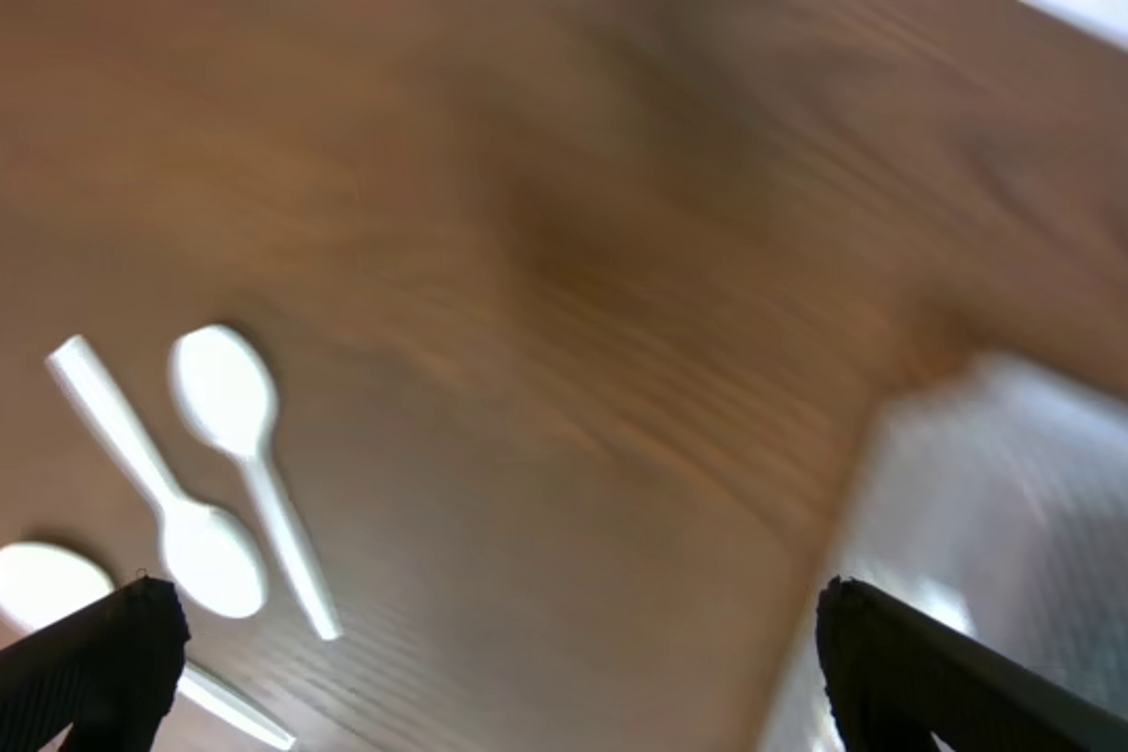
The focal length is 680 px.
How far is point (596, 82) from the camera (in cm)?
38.4
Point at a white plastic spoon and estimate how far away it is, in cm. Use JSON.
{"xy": [218, 368], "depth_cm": 34.8}
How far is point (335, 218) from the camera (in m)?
0.368
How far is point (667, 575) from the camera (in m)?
0.353
